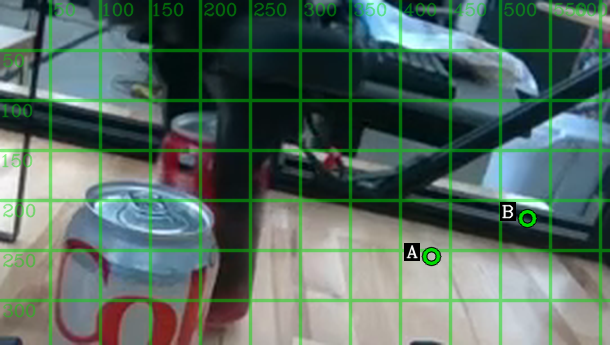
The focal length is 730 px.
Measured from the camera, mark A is 0.69 m away.
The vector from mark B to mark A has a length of 0.17 m.
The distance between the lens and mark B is 0.81 m.
